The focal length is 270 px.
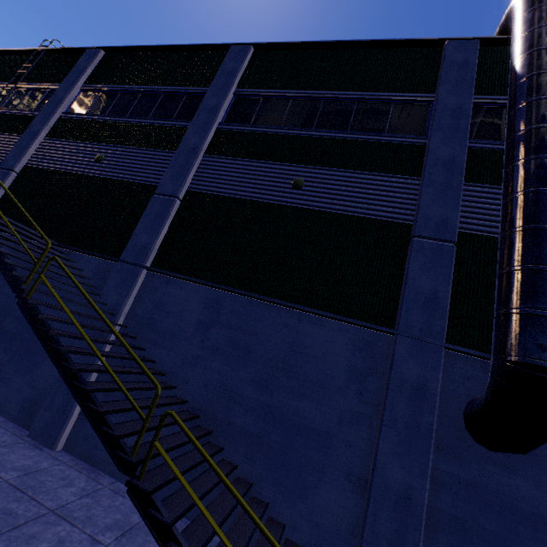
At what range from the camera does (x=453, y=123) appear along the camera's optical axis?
25.6 ft

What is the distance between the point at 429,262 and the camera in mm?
6504

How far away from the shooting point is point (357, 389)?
6016mm

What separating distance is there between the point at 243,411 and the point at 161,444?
205 cm

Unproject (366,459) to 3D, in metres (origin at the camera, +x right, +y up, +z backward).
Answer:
(1.88, -3.76, -5.53)

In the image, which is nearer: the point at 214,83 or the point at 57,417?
the point at 57,417

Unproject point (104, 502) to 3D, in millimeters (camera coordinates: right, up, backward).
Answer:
(-3368, -4562, -5457)

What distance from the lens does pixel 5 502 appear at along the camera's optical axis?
4652mm

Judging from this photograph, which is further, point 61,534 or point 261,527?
point 61,534

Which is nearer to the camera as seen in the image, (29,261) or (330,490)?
(330,490)

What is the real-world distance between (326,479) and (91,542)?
164 inches

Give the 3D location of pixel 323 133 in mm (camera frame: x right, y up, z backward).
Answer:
(1622, 4535, -8875)

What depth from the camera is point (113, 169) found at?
33.6 feet

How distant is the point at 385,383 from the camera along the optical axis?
19.3ft

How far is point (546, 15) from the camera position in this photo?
22.5ft

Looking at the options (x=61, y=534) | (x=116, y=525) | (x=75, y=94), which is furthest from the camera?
(x=75, y=94)

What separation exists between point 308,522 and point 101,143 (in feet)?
45.3

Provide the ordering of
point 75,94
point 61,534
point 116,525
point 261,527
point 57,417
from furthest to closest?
point 75,94
point 57,417
point 116,525
point 61,534
point 261,527

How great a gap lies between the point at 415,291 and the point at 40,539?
807 cm

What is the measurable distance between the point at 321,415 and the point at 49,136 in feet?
49.8

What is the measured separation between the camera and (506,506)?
16.0 ft

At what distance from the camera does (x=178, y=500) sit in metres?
4.00

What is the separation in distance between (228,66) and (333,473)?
1367cm
